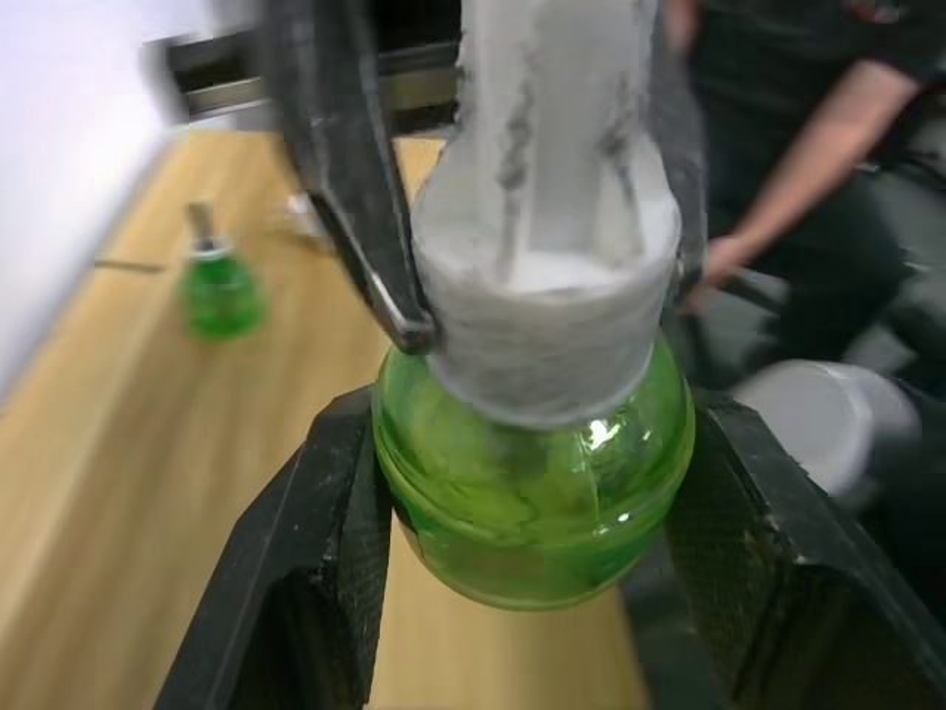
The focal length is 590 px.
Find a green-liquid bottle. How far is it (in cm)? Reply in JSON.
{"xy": [526, 518], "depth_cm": 6.5}
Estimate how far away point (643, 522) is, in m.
0.07
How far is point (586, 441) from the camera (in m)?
0.07
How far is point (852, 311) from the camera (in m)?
0.84
